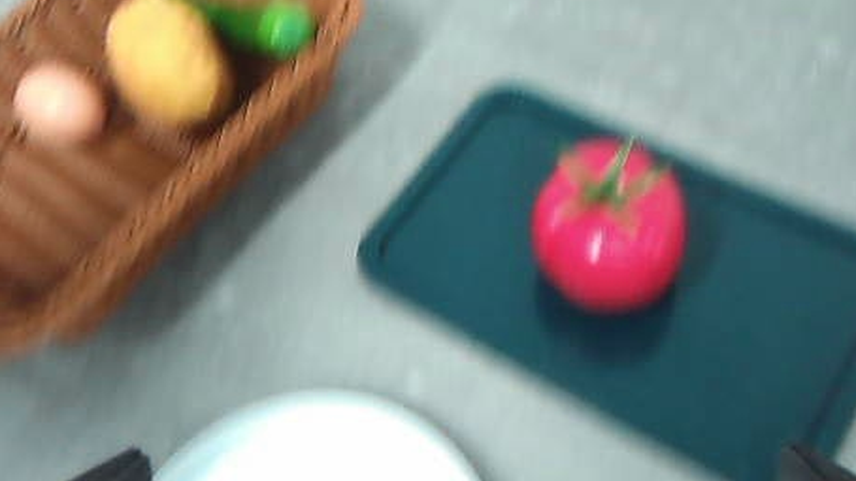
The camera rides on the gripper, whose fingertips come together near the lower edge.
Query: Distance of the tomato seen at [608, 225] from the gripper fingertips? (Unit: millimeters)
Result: roughly 289 millimeters
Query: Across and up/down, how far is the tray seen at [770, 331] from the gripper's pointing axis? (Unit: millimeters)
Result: right 156 millimeters; down 115 millimeters
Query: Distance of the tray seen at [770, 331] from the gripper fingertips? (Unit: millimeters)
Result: roughly 348 millimeters
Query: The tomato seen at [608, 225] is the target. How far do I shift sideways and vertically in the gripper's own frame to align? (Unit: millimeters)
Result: right 68 millimeters; down 53 millimeters
